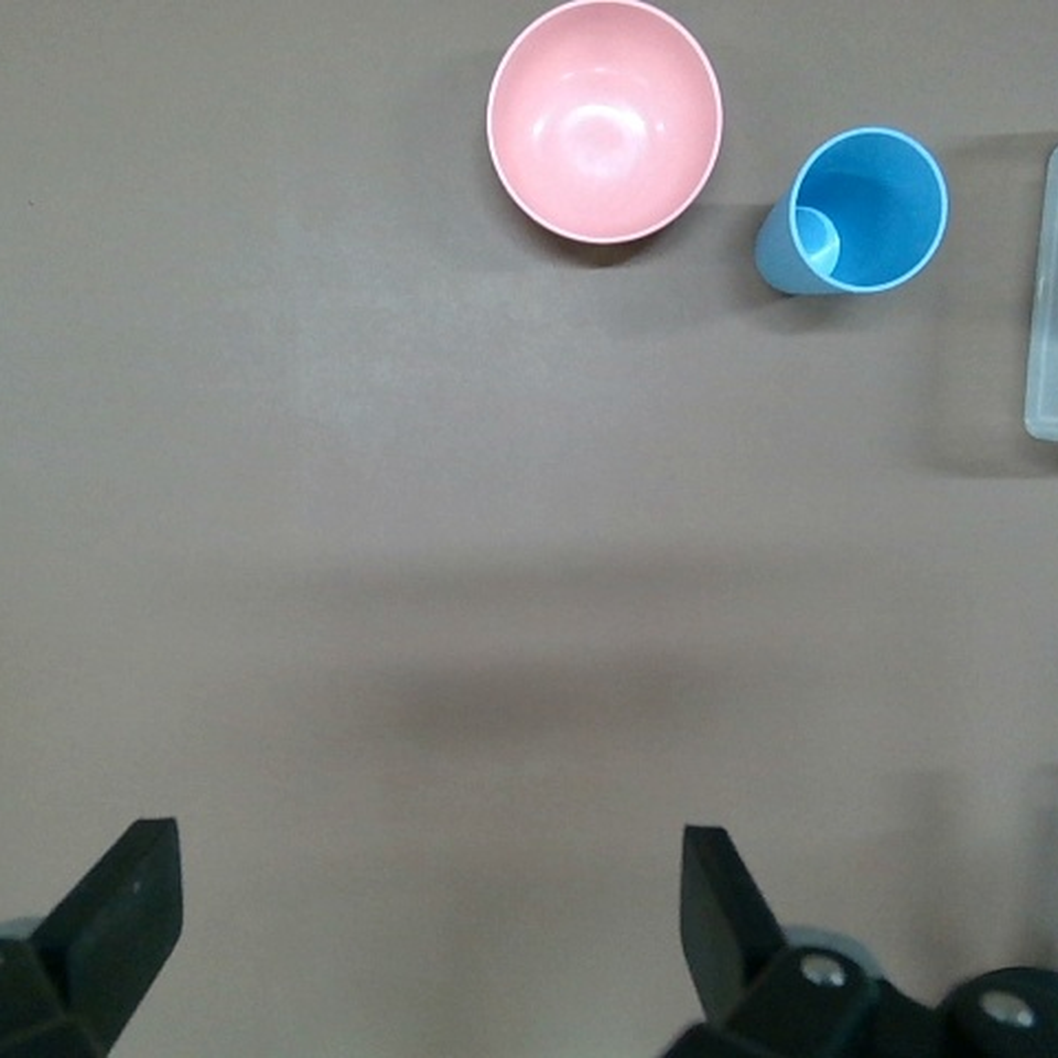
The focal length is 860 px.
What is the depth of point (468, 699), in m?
0.585
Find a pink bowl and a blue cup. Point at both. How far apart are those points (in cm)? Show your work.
Pink bowl: at (605, 98), depth ≈ 52.1 cm
Blue cup: at (865, 210), depth ≈ 50.9 cm
Offset in the image plane ≈ 17.1 cm
Depth offset = 52.1 − 50.9 = 1.2 cm
Straight-line distance = √(offset in the image plane² + depth offset²) = √(17.1² + 1.2²) = 17.1 cm
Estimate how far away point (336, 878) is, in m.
0.602
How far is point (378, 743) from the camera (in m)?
0.589
